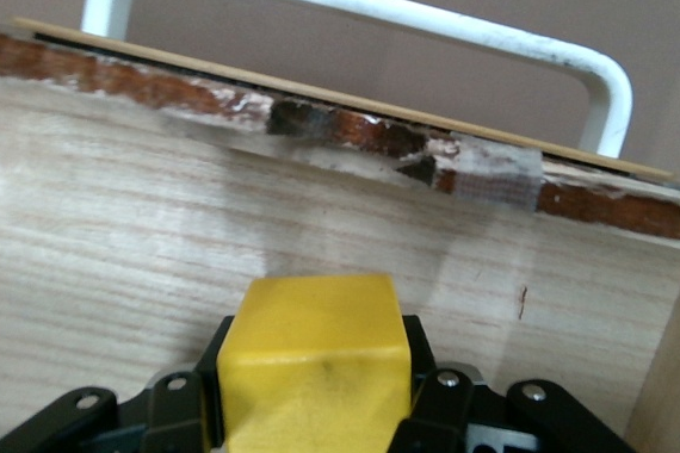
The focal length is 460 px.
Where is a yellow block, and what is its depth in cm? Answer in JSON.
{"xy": [314, 360], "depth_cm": 11.6}
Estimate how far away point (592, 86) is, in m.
0.144
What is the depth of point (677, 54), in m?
0.284
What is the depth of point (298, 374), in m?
0.116
